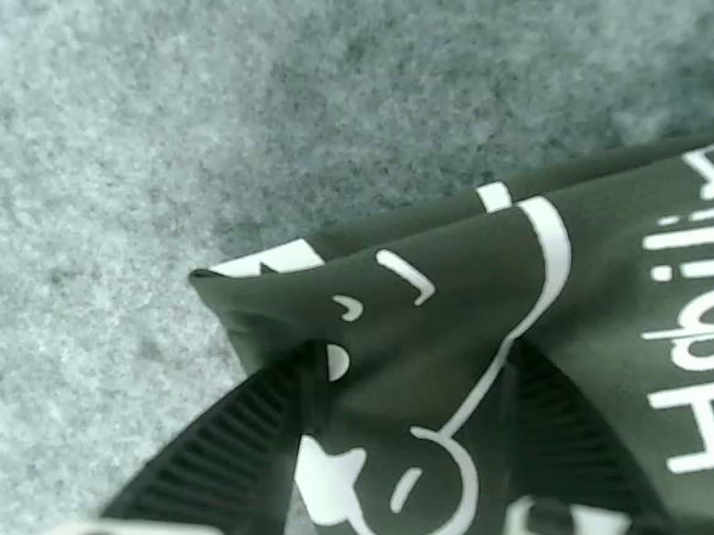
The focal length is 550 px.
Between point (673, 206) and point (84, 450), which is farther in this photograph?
point (84, 450)

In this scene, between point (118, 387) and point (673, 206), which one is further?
point (118, 387)

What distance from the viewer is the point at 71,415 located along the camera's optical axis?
0.131 m

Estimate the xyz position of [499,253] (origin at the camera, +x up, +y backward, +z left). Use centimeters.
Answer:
(0.3, -10.7, -2.8)

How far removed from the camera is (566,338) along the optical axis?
11.5 centimetres

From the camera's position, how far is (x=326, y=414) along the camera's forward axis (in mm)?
120

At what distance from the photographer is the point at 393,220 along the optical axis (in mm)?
109

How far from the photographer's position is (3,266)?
4.68 inches

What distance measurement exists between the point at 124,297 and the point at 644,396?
11.3cm

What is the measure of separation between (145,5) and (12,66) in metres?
0.029

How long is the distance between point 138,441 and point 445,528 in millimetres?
76

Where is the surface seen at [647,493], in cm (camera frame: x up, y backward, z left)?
(-3.3, -8.0, -4.2)

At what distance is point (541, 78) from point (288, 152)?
5.2 cm

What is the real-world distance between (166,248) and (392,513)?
0.254 ft

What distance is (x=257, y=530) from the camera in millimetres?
85

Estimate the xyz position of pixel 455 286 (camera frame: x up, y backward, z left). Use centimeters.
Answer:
(-0.4, -11.0, -2.0)

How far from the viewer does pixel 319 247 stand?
0.110 meters

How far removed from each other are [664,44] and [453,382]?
0.079 m

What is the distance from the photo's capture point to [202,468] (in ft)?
0.294

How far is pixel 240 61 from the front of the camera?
105mm

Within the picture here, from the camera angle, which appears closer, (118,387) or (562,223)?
(562,223)
